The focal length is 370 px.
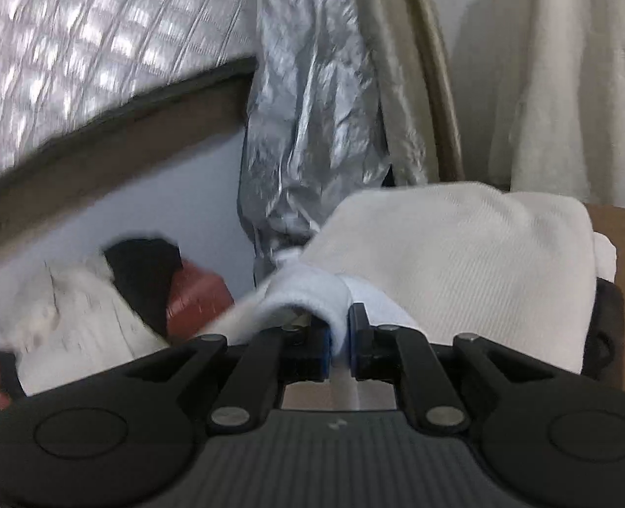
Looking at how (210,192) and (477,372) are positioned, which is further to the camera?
(210,192)

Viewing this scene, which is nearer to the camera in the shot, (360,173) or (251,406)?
(251,406)

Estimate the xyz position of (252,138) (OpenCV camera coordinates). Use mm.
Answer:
(-142, -269, 817)

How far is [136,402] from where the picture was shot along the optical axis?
0.066m

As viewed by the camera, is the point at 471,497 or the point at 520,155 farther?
the point at 520,155

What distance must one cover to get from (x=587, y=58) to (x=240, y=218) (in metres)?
0.902

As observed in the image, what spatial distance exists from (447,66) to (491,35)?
158 millimetres

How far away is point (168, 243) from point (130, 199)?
0.227m

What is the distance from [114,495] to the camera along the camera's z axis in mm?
43

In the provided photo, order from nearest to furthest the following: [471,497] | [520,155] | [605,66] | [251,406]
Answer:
1. [471,497]
2. [251,406]
3. [605,66]
4. [520,155]

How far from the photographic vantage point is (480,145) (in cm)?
93.2

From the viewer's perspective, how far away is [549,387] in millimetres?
64

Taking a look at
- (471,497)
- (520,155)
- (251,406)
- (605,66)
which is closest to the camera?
(471,497)

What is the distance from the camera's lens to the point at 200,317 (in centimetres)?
53.0

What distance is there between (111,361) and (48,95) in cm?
43.7

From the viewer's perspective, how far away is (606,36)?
437 millimetres

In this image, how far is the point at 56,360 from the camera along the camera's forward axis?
0.420m

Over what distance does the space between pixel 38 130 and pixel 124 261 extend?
0.906 ft

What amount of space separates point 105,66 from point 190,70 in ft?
0.519

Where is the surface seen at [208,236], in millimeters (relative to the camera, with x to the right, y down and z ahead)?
(-256, -41, 876)

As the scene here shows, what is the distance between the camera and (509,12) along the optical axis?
663 millimetres

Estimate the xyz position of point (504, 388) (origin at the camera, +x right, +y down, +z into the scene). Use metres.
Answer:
(0.040, 0.029, 0.066)

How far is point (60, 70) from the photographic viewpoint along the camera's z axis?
0.444 meters
